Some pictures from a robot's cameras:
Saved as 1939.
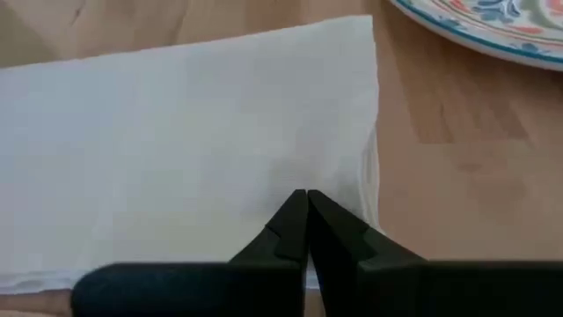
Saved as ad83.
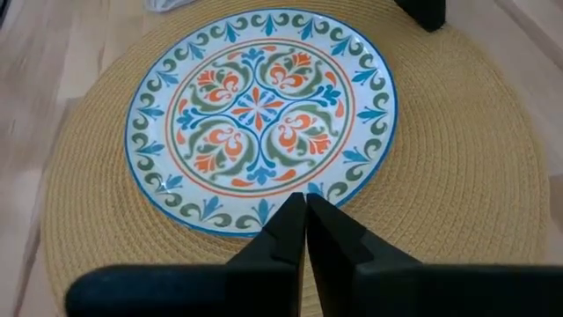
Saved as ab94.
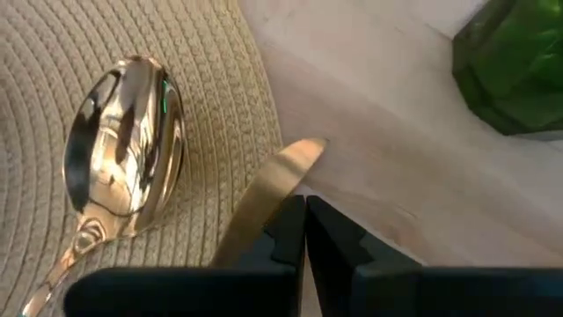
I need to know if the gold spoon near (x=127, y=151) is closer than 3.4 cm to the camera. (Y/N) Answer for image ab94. N
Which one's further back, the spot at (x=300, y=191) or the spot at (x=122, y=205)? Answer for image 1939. spot at (x=122, y=205)
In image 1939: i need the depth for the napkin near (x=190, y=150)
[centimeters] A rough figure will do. 13
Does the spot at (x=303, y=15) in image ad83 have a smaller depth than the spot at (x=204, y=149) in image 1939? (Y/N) N
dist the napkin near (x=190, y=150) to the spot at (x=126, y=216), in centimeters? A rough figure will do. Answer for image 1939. 4
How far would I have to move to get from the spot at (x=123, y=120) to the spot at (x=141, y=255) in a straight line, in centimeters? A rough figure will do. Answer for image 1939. 7
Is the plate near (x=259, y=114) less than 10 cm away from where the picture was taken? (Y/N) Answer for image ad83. N
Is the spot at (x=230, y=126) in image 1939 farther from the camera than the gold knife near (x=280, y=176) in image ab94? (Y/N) Y
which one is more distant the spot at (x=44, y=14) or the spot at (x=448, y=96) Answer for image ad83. spot at (x=44, y=14)
